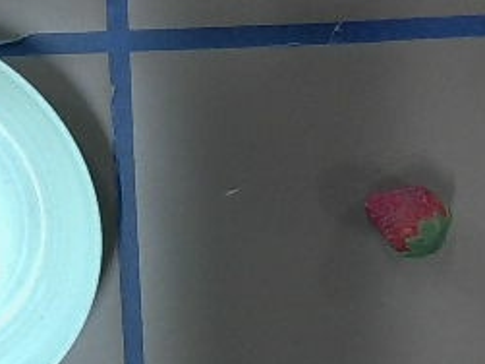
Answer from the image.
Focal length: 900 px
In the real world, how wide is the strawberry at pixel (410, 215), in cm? about 3.0 cm
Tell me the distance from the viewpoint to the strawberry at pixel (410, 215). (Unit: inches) about 15.9 in
